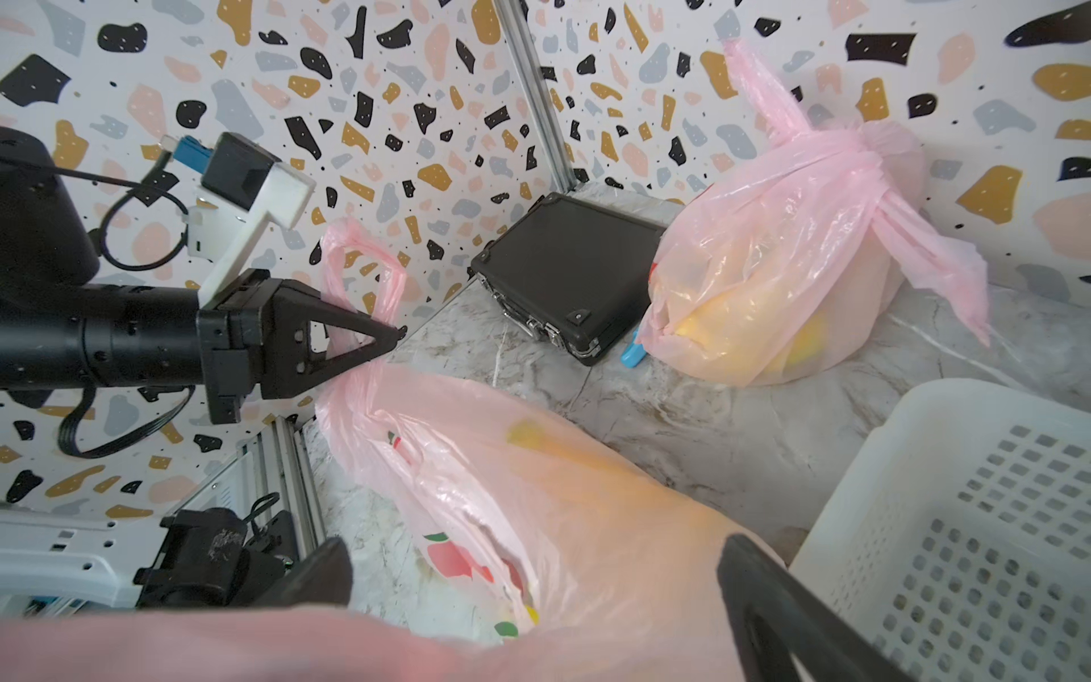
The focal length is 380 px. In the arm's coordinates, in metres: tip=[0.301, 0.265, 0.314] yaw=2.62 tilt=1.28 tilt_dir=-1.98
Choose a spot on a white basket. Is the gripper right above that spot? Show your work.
White basket: pixel (945, 552)
Going straight down, the gripper lands: below the image
Gap right in the image ~ 0.205 m
Gap up in the image ~ 0.066 m
Image right, in the arm's axes = (cos(yaw), sin(yaw)) = (cos(2.62), sin(2.62)) = (-0.867, 0.498)
Image up, in the arm's axes = (-sin(yaw), cos(yaw)) = (-0.498, -0.867)
Move = gap right * image right + gap up * image up = 0.205 * (-0.867, 0.498) + 0.066 * (-0.498, -0.867) = (-0.211, 0.045) m
Target = tip + move = (0.301, 0.265) + (-0.211, 0.045) = (0.090, 0.310) m
Length of the move = sqrt((-0.211)**2 + 0.045**2) = 0.216 m
Lined up (within 0.02 m)? 0.216 >= 0.02, so no
